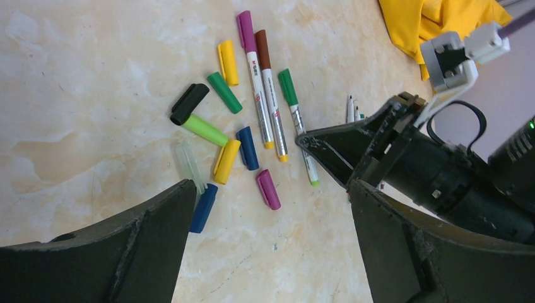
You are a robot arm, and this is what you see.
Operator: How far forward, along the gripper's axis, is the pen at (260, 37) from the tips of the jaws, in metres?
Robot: 0.192 m
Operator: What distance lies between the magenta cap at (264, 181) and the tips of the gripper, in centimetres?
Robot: 12.1 cm
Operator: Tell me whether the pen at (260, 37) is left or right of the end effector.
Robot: left
